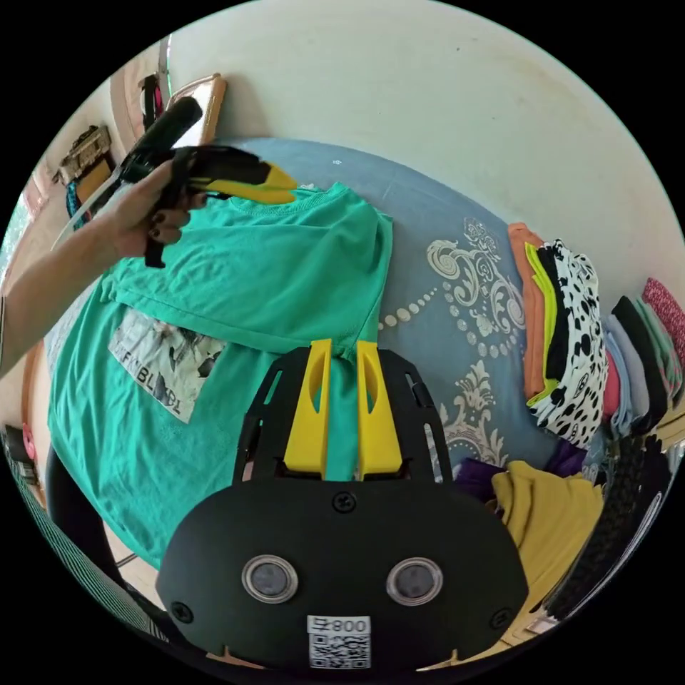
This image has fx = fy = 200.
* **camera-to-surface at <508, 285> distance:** 0.312 metres
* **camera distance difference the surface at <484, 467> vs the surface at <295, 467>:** 0.132 metres
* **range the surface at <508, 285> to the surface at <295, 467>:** 0.460 metres
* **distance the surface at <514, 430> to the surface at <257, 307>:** 0.400 metres
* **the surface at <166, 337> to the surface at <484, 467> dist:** 0.443 metres
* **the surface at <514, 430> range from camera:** 0.220 metres
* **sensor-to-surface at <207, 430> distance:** 0.177 metres
